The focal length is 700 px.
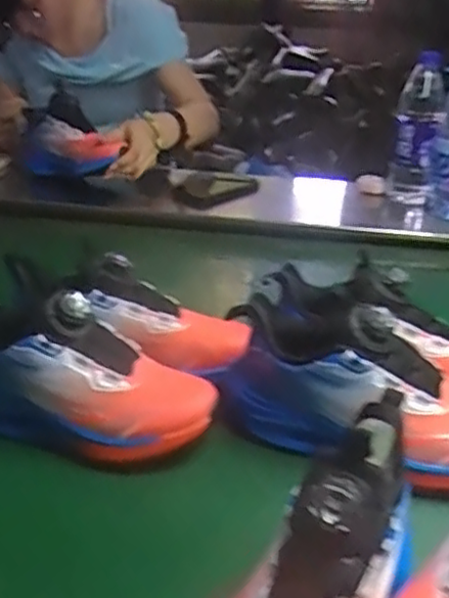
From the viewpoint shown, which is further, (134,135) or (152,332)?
(134,135)

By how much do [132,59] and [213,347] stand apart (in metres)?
0.92

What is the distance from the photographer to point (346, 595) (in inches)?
14.30

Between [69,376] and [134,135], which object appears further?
[134,135]

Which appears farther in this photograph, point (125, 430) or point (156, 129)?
point (156, 129)

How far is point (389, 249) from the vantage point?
1.04m

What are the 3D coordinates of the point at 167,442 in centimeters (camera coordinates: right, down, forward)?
(-4.5, 11.2, 54.9)

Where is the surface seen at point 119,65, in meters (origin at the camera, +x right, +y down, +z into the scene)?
(-0.211, -0.465, 1.382)

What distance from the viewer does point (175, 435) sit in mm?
552

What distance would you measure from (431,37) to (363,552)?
134.9cm

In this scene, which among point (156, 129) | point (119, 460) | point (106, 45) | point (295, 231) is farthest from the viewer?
point (106, 45)

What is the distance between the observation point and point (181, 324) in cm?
64.7

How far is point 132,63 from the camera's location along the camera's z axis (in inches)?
54.87

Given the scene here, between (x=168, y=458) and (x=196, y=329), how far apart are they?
13.9 centimetres

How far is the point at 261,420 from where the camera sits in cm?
57.3

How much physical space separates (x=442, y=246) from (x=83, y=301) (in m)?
0.65

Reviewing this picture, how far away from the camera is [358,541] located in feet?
1.23

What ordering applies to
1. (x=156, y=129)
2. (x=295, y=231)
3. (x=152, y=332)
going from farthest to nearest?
(x=156, y=129)
(x=295, y=231)
(x=152, y=332)

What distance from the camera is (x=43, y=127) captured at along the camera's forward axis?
1154 millimetres

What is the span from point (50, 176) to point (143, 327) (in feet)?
1.82

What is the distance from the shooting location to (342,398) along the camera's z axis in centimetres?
55.5

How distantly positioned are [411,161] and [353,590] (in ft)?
2.84

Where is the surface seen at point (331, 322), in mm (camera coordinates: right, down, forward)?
(88, 19, 575)
